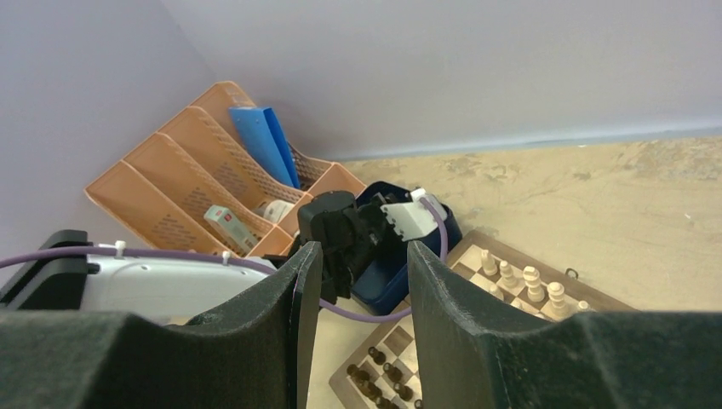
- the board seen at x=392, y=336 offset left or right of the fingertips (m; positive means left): -0.032
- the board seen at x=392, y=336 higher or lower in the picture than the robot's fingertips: lower
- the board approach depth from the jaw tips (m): 0.088
